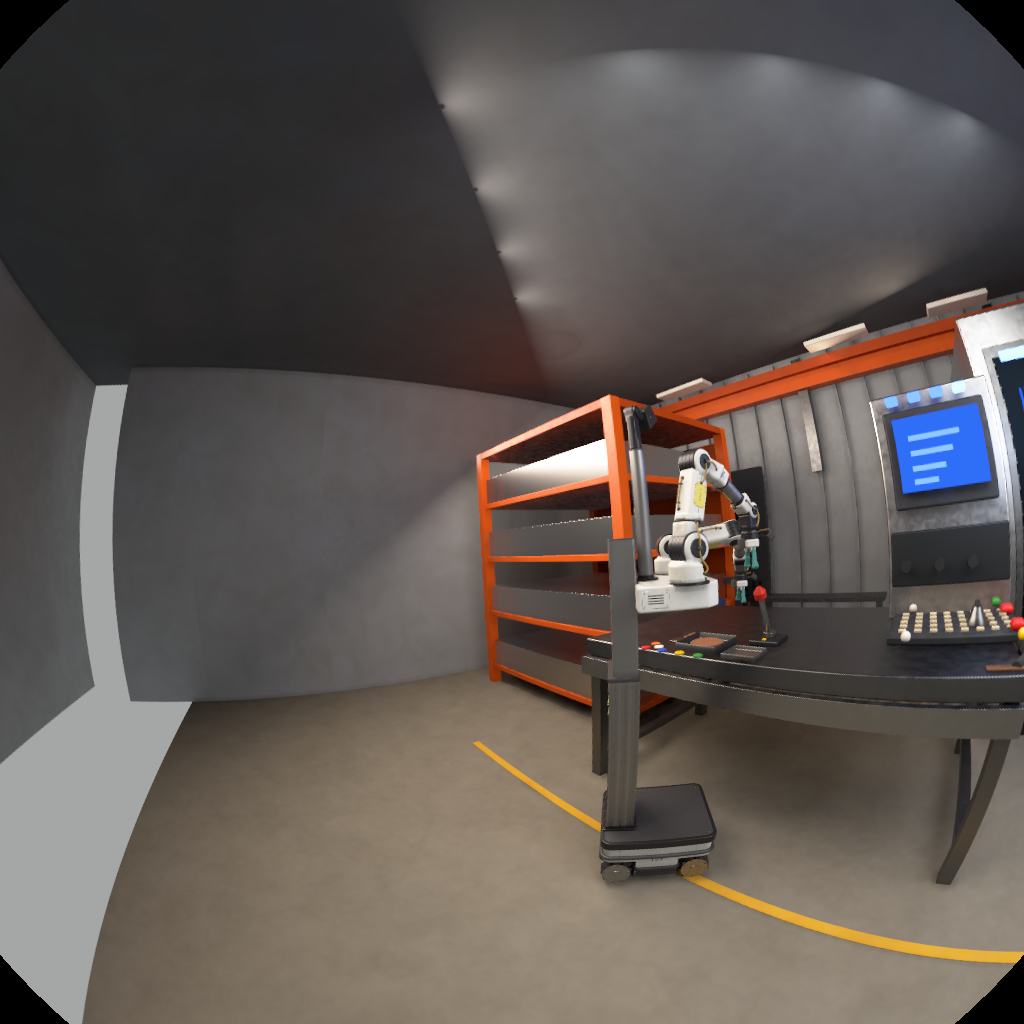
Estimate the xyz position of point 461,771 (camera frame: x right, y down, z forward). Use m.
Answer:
(-0.307, 1.577, 2.124)

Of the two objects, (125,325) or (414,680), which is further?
(414,680)

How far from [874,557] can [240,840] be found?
5329 mm

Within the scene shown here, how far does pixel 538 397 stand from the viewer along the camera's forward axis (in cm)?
507.3

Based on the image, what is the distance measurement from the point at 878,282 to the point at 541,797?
4.445 m

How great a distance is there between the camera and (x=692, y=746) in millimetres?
2127

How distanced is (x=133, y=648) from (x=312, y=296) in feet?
11.475

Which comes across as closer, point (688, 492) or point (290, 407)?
point (688, 492)

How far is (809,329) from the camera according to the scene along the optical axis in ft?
9.781

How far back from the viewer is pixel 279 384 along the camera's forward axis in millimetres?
3512

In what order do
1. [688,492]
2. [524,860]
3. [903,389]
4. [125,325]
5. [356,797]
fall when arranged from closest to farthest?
[688,492], [524,860], [356,797], [125,325], [903,389]

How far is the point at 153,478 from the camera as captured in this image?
9.053 ft

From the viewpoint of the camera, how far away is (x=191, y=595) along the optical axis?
2881 millimetres

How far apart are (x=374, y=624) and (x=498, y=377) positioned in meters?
2.946

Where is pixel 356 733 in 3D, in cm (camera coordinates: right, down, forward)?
(-117.2, 166.9, 261.1)

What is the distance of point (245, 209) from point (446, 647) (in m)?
4.233

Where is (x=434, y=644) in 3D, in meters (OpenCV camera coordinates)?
(-0.826, 1.411, 4.141)

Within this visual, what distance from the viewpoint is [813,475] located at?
354.1cm

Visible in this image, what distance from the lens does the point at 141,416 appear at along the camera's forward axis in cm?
269.6

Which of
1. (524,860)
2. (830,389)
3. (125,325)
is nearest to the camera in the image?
(524,860)

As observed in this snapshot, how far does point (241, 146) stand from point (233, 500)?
2.998 m

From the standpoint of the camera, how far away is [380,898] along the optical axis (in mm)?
1012

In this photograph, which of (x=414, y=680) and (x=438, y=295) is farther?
(x=414, y=680)
